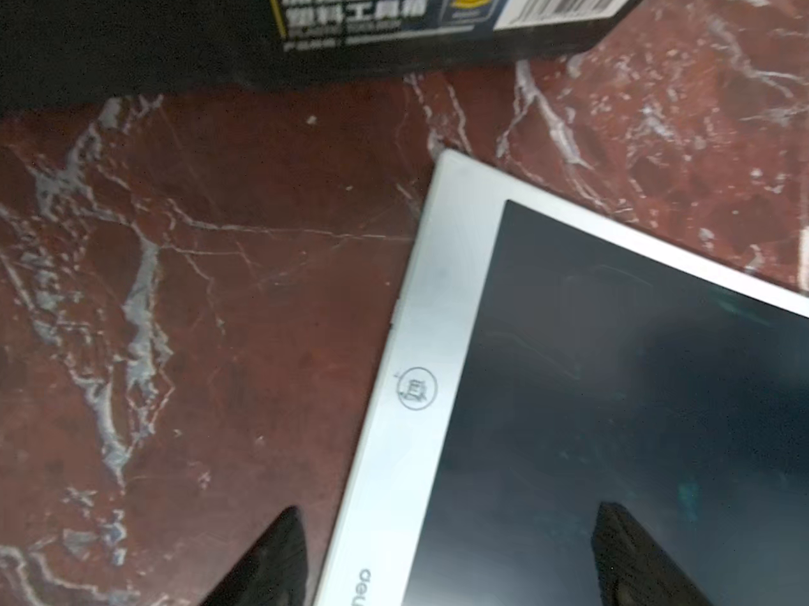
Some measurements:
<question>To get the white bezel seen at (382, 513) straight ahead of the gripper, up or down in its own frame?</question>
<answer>down</answer>
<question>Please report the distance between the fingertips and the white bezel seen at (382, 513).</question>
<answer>0.058 m</answer>
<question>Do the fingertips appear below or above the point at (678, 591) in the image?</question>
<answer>above</answer>
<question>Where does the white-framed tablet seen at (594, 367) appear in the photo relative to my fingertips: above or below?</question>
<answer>above</answer>
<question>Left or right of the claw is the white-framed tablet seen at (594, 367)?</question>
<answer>right</answer>
